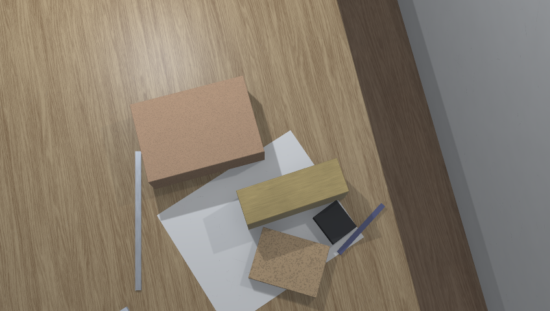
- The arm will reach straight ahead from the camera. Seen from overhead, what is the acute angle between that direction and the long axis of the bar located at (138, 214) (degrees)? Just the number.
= 5
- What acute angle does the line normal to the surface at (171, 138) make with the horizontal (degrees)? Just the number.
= 90
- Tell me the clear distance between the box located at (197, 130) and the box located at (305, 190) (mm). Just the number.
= 56
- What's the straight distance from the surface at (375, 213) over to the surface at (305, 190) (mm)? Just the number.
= 162
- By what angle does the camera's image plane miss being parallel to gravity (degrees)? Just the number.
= 77
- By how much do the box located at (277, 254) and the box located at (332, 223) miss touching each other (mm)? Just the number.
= 8
